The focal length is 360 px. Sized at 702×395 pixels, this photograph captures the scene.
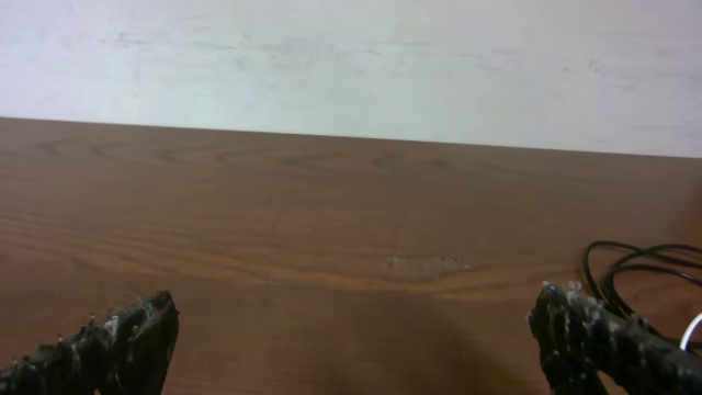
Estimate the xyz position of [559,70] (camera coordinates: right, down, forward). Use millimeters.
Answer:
(318, -187, 528)

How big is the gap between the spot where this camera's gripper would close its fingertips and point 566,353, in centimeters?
5.3

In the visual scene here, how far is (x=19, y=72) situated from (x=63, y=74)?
7.7 cm

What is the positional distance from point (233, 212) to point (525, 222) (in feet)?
1.12

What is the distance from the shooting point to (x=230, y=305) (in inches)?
11.78

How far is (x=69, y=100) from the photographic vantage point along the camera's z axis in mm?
607

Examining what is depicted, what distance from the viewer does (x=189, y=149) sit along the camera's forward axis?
0.55 metres

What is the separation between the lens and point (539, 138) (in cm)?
58.5

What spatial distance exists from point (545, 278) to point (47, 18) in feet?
2.53

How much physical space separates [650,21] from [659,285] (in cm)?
38.2

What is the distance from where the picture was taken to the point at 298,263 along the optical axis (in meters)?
0.34

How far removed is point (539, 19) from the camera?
0.49 meters

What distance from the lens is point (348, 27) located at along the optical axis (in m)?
0.52

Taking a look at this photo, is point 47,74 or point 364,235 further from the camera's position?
point 47,74

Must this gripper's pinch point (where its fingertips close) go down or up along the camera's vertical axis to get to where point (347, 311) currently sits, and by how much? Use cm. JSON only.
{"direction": "down", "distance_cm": 6.2}

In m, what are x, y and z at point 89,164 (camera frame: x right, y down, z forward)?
(-0.366, -0.045, 0.499)

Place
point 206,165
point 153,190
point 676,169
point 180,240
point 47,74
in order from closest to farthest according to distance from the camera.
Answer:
1. point 180,240
2. point 153,190
3. point 206,165
4. point 676,169
5. point 47,74

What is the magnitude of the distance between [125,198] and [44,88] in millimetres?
353

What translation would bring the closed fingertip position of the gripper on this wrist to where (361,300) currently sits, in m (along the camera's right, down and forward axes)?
(0.012, 0.056, 0.215)

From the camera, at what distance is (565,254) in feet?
1.22

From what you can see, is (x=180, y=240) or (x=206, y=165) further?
(x=206, y=165)

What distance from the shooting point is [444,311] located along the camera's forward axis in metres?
0.30

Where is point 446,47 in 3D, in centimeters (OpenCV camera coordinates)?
(14.6, -21.8, 52.1)

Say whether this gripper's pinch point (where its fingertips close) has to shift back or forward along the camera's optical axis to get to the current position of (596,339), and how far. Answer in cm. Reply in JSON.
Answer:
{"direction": "back", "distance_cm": 2.3}

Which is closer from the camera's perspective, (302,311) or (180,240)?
(302,311)

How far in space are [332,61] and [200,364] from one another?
1.447 feet

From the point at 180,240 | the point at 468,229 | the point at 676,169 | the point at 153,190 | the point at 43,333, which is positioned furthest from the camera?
the point at 676,169
